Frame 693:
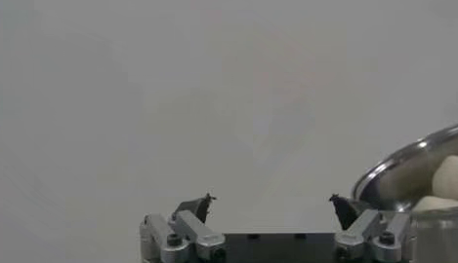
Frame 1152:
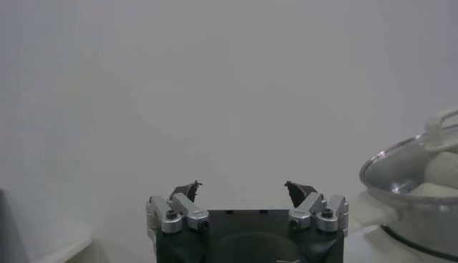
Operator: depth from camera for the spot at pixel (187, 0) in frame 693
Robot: In camera coordinates, the spot at pixel (187, 0) in frame 693 has a depth of 61.8 cm.
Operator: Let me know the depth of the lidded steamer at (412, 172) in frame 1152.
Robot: From the lens, the lidded steamer at (412, 172) in frame 1152 is about 41.9 cm away.
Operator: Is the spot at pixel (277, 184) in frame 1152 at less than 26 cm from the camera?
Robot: No
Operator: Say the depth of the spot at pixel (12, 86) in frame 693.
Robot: The z-distance from the camera to the spot at pixel (12, 86) in frame 693 is 60.1 cm.
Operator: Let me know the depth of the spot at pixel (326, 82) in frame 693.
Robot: The range from the camera to the spot at pixel (326, 82) in frame 693 is 62.0 cm.
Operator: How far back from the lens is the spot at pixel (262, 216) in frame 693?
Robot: The camera sees the spot at pixel (262, 216) in frame 693 at a depth of 61.8 cm.
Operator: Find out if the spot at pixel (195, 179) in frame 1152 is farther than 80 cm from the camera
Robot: No
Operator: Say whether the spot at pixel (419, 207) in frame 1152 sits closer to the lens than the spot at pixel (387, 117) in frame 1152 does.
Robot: Yes
